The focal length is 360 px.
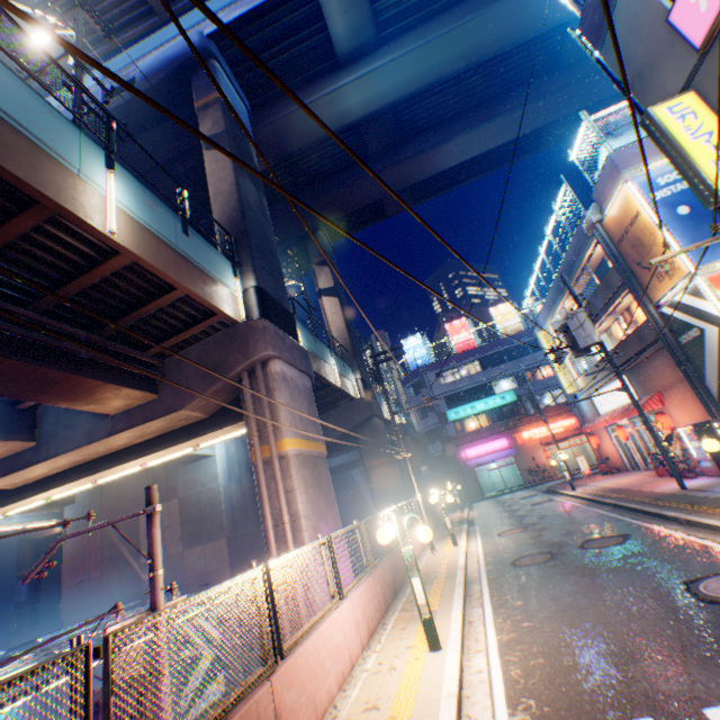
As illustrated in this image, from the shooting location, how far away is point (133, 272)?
372 inches

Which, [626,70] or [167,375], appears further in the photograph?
[167,375]

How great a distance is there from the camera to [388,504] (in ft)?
75.7

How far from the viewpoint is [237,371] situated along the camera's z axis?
1183 cm

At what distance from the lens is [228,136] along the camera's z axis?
16266 millimetres

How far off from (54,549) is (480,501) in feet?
117

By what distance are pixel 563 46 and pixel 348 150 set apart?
30472mm

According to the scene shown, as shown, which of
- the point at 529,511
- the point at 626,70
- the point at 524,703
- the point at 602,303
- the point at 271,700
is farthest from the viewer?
the point at 529,511

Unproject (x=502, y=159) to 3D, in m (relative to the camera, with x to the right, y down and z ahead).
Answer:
(12.24, -17.27, 30.95)

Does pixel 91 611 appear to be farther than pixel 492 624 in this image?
Yes

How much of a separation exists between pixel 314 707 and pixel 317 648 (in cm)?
68

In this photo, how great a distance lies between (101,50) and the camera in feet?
54.6

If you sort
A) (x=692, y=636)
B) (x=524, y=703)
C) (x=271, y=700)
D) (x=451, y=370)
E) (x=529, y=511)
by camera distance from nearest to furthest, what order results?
(x=271, y=700)
(x=524, y=703)
(x=692, y=636)
(x=529, y=511)
(x=451, y=370)

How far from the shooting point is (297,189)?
28.0m

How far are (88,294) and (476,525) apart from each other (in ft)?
69.2

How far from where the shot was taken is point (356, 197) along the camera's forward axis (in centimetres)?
2817

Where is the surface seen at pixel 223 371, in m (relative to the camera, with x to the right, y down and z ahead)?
(-4.50, 0.39, 11.85)

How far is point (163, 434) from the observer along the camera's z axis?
13562 millimetres

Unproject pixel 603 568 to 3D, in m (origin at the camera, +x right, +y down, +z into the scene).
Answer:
(5.76, 4.94, 8.52)

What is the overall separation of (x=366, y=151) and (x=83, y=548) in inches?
1315

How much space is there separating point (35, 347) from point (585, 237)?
74.5 ft

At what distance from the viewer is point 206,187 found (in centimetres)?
2398

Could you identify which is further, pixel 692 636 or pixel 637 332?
pixel 637 332
